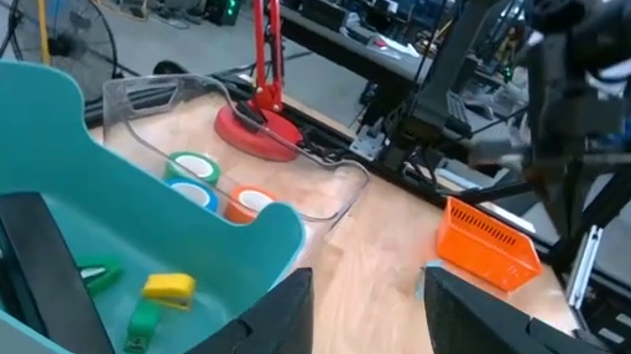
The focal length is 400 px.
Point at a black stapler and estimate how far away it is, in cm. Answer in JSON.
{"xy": [42, 275], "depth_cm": 26.4}
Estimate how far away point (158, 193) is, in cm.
34.1
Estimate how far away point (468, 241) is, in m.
0.58
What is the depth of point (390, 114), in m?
0.77
